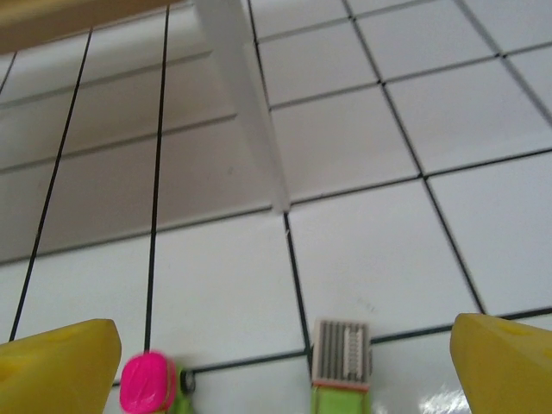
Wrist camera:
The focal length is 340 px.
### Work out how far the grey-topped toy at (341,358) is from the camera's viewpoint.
15.7 cm

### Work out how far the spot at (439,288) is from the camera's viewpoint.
19.9 cm

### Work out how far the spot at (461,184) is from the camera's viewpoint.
23.0 cm

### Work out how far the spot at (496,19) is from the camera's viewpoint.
30.4 cm

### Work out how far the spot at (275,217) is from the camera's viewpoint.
24.2 cm

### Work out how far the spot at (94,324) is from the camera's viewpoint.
8.4 cm

